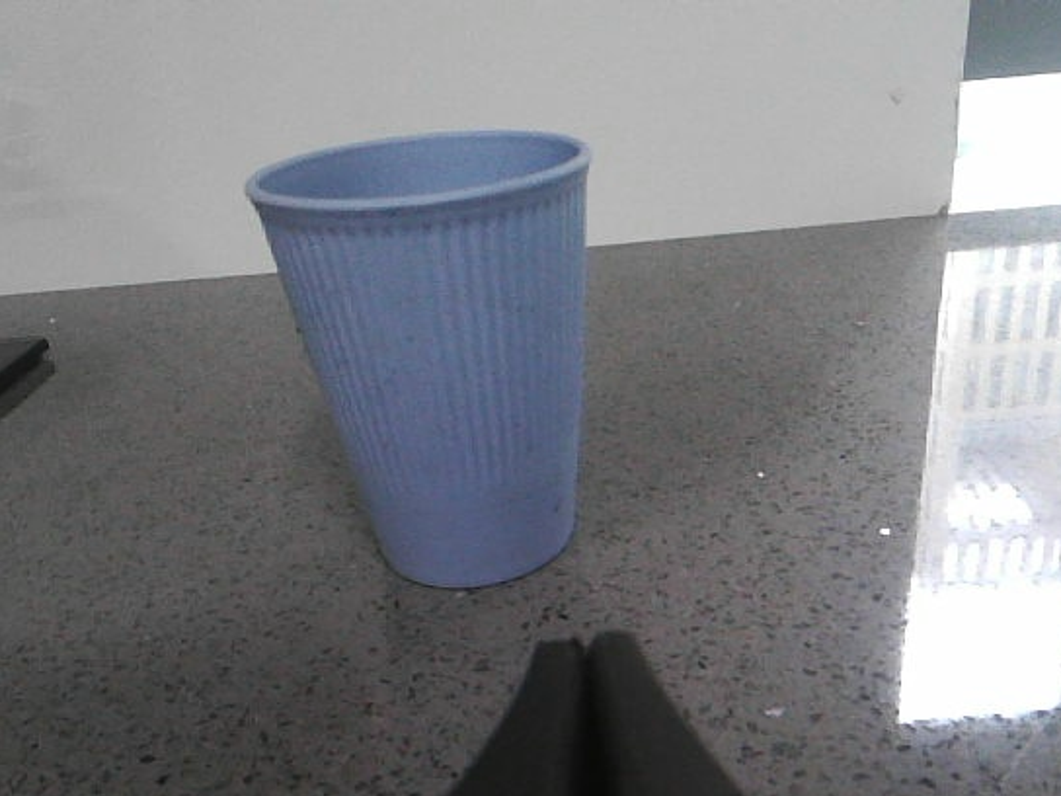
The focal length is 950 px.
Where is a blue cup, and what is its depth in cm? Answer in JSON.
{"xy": [443, 352], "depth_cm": 21.8}
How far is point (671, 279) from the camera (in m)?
0.483
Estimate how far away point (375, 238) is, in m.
0.203
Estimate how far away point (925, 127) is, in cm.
53.5
